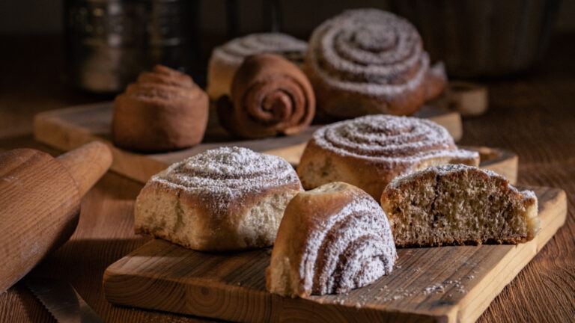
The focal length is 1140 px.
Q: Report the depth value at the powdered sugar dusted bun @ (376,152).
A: 643 millimetres
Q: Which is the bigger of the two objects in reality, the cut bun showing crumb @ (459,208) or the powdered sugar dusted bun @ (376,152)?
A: the powdered sugar dusted bun
